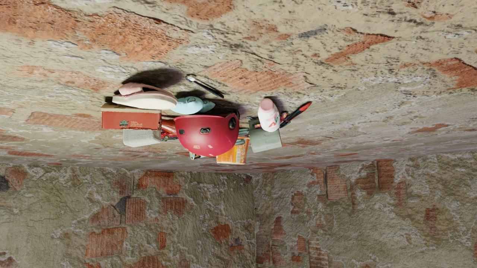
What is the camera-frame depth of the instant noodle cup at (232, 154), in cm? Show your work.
Edges: (216, 156), (246, 156)
Real size parallel to the image plane ~ 12.6 cm
Apparent size = 246 - 216 = 30 px
Focal length ~ 340 px
Depth = focal length * real size / apparent size = 340 * 12.6 / 30 = 142.8 cm
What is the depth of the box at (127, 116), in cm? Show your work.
Edges: (101, 115), (161, 118)
Real size parallel to the image plane ~ 17.7 cm
Apparent size = sqrt((161 - 101)**2 + (118 - 115)**2) = 60 px
Depth = focal length * real size / apparent size = 340 * 17.7 / 60 = 100.3 cm
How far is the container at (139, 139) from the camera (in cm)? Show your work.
Edges: (123, 138), (160, 138)
Real size parallel to the image plane ~ 14.0 cm
Apparent size = 160 - 123 = 37 px
Depth = focal length * real size / apparent size = 340 * 14.0 / 37 = 128.6 cm
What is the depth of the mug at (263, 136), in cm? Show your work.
Edges: (257, 119), (257, 152)
Real size parallel to the image plane ~ 11.8 cm
Apparent size = 152 - 119 = 33 px
Depth = focal length * real size / apparent size = 340 * 11.8 / 33 = 121.6 cm
